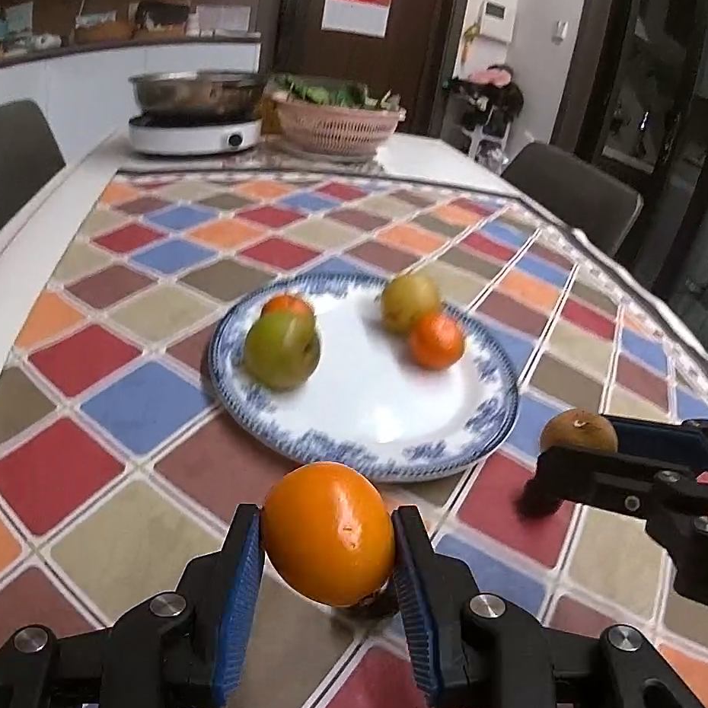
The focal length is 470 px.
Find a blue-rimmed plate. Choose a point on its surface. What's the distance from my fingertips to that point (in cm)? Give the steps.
Where the fingertips would meet: at (326, 522), depth ~ 13.1 cm
Blue-rimmed plate: at (368, 409), depth ~ 29.6 cm
Ahead = object depth - fingertip depth = 29.6 - 13.1 = 16.5 cm
Right of the fingertips ~ 2.6 cm
Down from the fingertips ~ -2.9 cm
Straight-line distance = sqrt(ahead**2 + right**2 + down**2) = sqrt(16.5**2 + 2.6**2 + (-2.9)**2) = 17.0 cm
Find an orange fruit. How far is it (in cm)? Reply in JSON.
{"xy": [325, 523], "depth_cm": 10.2}
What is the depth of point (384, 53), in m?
1.883
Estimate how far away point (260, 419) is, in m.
0.265
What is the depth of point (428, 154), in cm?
94.2
